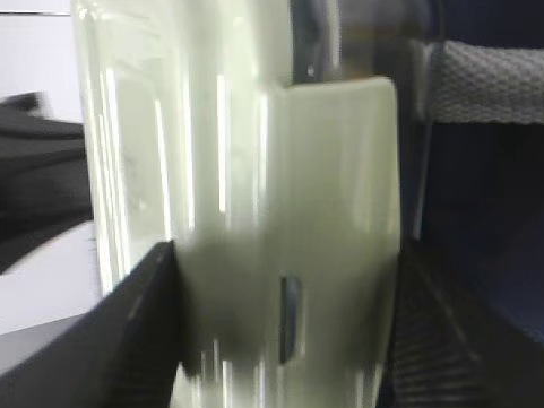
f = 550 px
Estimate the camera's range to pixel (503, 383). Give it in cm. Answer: It's 7 cm away.
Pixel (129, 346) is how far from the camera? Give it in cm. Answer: It's about 8 cm away.
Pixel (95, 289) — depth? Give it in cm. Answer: Close to 77 cm.
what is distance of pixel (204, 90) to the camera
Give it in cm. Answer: Close to 9 cm.
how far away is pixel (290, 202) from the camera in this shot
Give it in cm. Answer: Roughly 9 cm from the viewpoint.
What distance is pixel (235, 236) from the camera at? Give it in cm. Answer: Pixel (235, 236) sits about 10 cm away.
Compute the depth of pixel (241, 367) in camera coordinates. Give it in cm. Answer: 11 cm from the camera.
